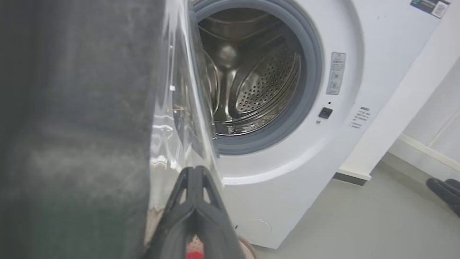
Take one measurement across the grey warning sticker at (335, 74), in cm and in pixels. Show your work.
Actual size ≈ 8.1 cm
Endpoints: (333, 94), (339, 52)
Apparent size = √((339 - 333)² + (94 - 52)²) = 42 px
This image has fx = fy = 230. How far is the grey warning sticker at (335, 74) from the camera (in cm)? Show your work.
Distance from the camera = focal length × actual size / apparent size = 230 × 8.1 / 42 = 44.4 cm
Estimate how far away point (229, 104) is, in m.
0.89
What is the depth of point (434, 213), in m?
1.26
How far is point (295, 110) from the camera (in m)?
0.51
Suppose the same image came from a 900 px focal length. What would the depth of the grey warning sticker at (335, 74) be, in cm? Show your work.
Distance from the camera = focal length × actual size / apparent size = 900 × 8.1 / 42 = 173.6 cm
